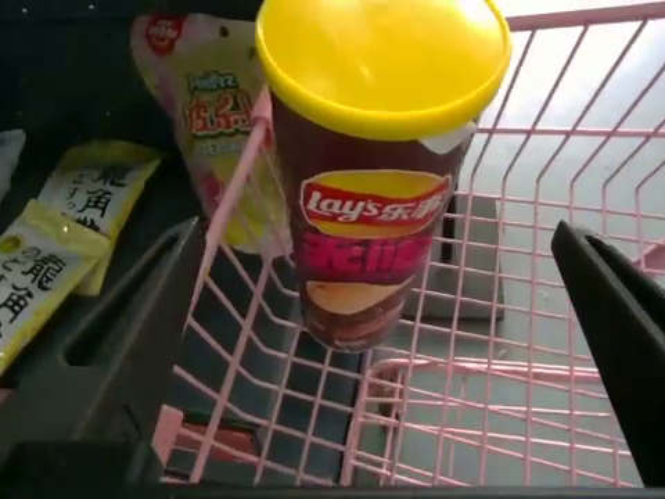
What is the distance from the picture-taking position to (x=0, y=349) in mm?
415

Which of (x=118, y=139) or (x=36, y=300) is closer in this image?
(x=36, y=300)

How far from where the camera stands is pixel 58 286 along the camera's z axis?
0.442m

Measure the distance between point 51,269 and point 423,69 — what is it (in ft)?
1.505

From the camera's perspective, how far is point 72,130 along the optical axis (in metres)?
0.546

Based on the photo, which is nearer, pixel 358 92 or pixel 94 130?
pixel 358 92

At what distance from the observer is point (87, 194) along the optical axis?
1.642 feet

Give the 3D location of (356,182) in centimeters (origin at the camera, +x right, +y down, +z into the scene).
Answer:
(0.7, -1.9, 13.0)

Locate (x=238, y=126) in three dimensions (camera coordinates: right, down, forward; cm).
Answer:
(-7.4, -9.7, 36.3)

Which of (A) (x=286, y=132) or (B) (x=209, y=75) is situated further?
(B) (x=209, y=75)

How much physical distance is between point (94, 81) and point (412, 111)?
468 millimetres

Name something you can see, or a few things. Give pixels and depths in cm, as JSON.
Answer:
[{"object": "can", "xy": [378, 207], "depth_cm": 14.1}]

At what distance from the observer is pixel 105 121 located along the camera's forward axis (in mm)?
517

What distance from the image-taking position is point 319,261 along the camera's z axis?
182mm

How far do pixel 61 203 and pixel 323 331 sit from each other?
0.396 metres

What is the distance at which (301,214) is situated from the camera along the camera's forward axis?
0.160m

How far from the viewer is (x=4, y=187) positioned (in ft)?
1.822
